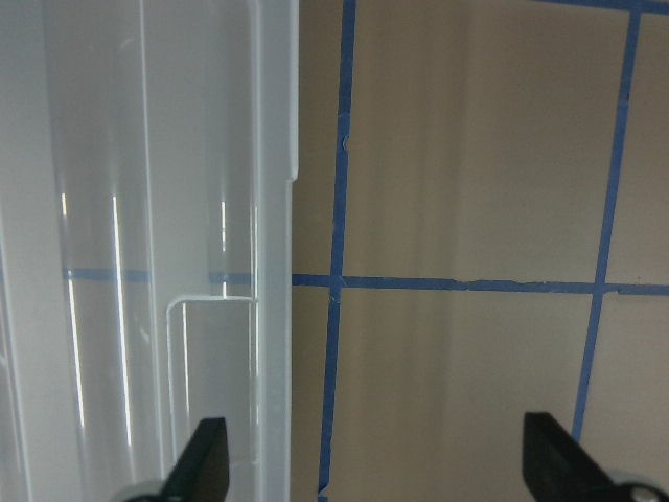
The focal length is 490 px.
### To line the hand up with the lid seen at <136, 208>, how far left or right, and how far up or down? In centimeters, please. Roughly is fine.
left 17 cm, then up 7 cm

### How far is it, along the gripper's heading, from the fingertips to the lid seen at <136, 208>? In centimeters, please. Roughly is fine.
23 cm

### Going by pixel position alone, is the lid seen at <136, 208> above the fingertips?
yes

